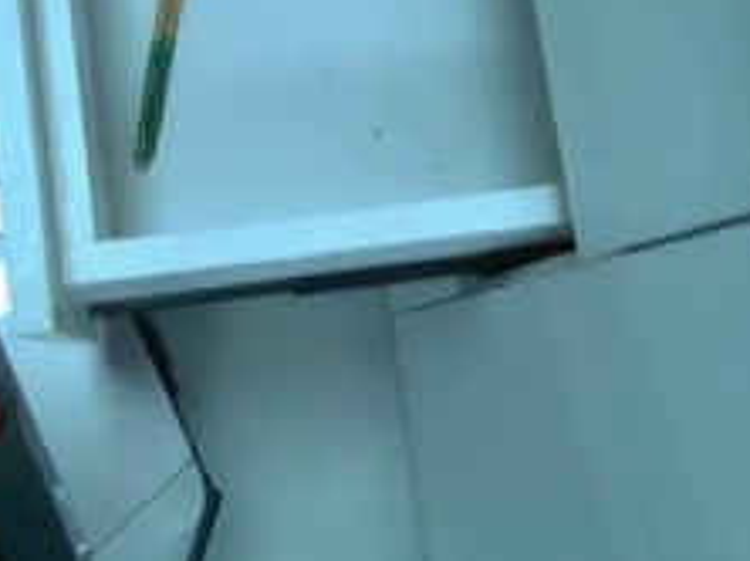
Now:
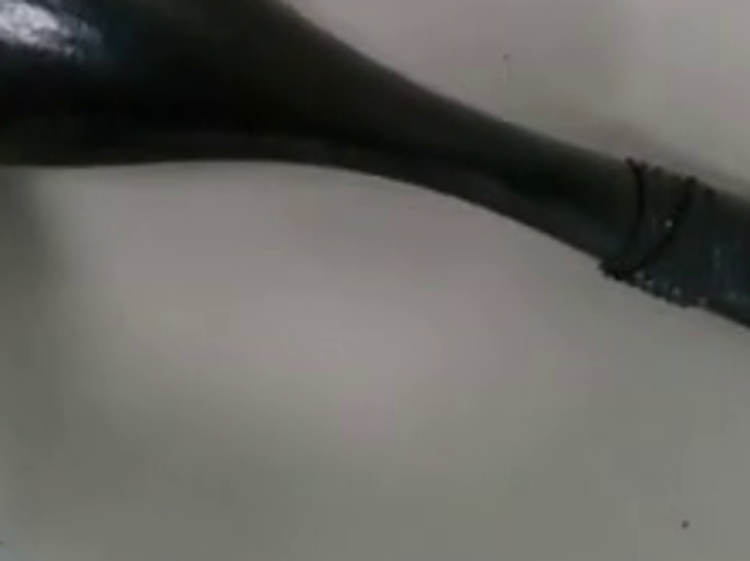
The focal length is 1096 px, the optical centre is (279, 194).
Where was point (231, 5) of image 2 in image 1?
out of view
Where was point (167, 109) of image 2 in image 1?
out of view
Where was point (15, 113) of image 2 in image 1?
out of view
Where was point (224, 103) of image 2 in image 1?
out of view
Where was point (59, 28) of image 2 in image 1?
out of view
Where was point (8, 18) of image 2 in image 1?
out of view
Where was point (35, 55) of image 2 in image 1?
out of view
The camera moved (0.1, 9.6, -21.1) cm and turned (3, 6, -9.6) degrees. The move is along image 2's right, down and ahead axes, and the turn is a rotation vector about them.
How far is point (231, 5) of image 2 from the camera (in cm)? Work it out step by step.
Same point in image 1: out of view, so can't triangulate
Depth ≈ 13.4 cm
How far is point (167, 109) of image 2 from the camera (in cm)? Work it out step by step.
Same point in image 1: out of view, so can't triangulate
Depth ≈ 13.1 cm
